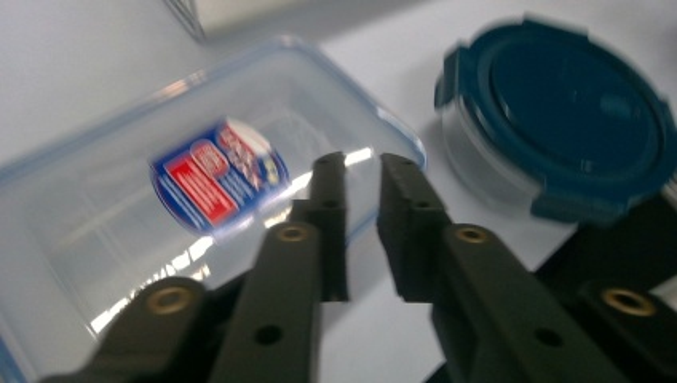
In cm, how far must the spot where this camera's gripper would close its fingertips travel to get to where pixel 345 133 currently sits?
16.3

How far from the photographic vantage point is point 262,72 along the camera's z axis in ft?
0.912

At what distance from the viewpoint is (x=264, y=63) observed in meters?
0.283

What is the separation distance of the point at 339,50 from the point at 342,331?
0.752 feet

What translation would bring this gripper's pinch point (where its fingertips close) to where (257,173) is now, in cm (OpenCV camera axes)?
(-4.2, -0.4, 5.3)

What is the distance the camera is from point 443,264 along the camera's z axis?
0.079 meters

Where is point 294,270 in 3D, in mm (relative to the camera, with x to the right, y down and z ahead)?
(-9, 15, 67)

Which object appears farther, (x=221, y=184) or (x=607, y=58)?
(x=607, y=58)

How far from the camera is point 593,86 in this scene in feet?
0.770

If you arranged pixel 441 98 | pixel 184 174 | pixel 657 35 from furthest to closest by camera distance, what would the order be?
pixel 657 35, pixel 441 98, pixel 184 174

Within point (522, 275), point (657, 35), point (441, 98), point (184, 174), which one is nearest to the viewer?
point (522, 275)

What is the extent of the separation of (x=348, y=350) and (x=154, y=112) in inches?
8.14

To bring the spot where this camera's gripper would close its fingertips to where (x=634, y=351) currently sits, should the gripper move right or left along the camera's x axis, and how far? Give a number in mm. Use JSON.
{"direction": "right", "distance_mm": 40}

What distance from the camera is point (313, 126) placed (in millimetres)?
263

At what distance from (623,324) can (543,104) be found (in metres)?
0.198

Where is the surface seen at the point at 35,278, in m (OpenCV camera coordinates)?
(-0.166, 0.048, 0.188)

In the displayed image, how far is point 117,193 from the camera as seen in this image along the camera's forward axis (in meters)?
0.216

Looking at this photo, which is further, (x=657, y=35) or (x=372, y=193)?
(x=657, y=35)

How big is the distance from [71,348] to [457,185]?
0.845ft

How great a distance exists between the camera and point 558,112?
21.7cm

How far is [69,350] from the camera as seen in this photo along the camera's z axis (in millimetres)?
176

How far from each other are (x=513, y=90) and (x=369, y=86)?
11.4cm

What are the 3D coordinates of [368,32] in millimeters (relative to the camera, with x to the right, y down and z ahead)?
(27, -147, 320)

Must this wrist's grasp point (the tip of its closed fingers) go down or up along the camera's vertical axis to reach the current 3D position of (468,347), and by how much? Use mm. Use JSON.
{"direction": "down", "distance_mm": 34}

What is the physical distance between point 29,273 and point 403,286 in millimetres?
212

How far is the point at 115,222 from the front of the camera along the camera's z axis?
0.208 metres
